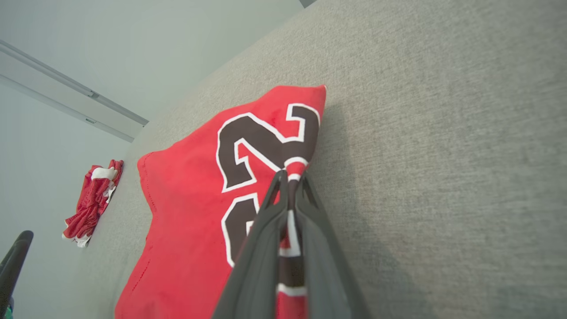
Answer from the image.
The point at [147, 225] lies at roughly 0.276 meters from the camera.
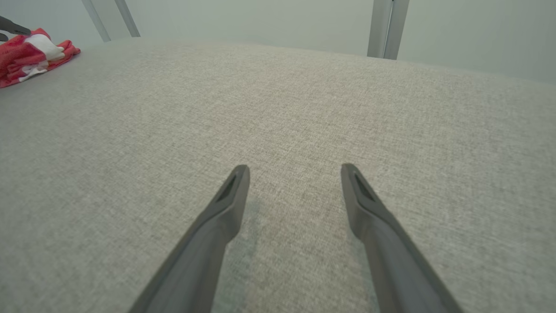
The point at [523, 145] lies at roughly 0.127 meters from the camera.
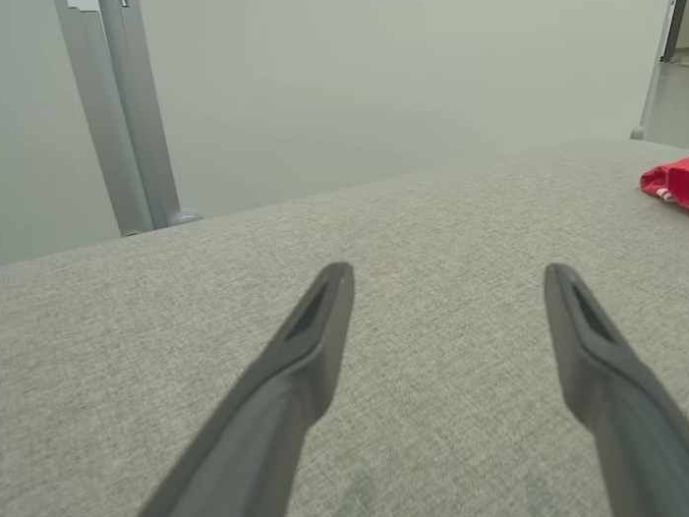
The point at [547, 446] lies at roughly 0.136 meters from the camera.
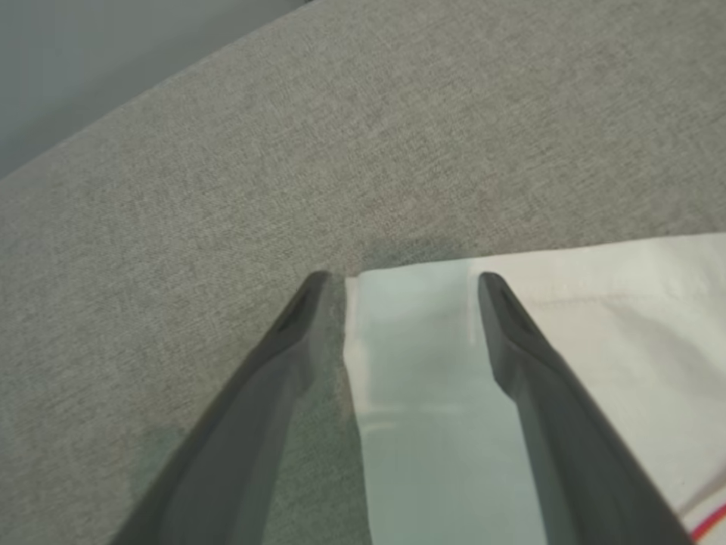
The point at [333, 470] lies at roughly 0.112 meters from the camera.
